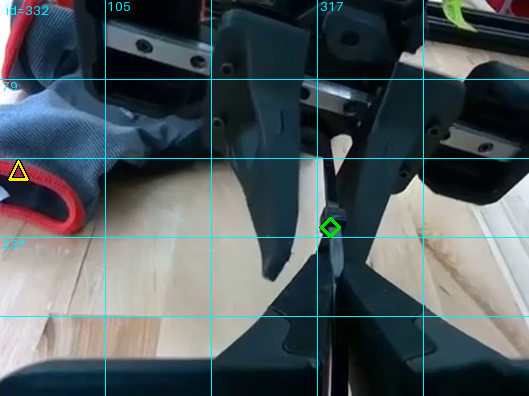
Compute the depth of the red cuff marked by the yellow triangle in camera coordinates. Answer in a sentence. The red cuff marked by the yellow triangle is at a depth of 7.2 inches.
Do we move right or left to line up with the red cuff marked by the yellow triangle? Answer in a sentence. Relative to my fingers, the red cuff marked by the yellow triangle is on my left.
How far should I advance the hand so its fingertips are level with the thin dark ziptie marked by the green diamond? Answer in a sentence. Along the gripper's pointing direction, the thin dark ziptie marked by the green diamond lies ahead of the fingertips by 0.8 inches.
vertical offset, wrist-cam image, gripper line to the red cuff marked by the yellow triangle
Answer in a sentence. Relative to where the jaws point in the wrist view, the red cuff marked by the yellow triangle is 0.2 inches up.
